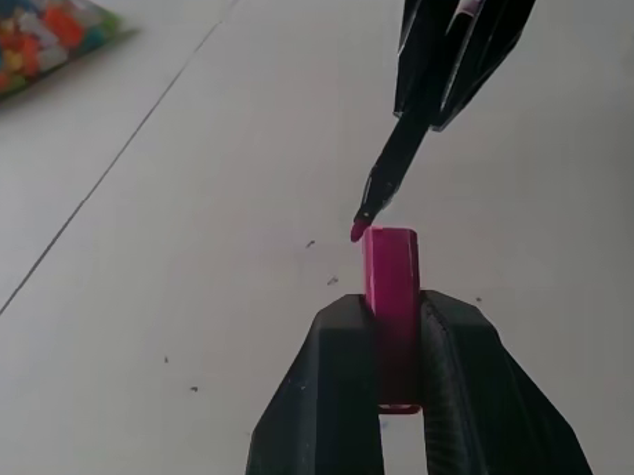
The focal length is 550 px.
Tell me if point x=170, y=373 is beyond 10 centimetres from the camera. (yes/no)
yes
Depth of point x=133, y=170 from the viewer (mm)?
roughly 346 millimetres
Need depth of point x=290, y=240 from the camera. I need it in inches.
roughly 10.5 inches
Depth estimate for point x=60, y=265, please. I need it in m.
roughly 0.290 metres
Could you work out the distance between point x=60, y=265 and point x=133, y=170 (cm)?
roughly 8.3 centimetres
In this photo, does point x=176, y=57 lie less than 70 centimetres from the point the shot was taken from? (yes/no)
yes
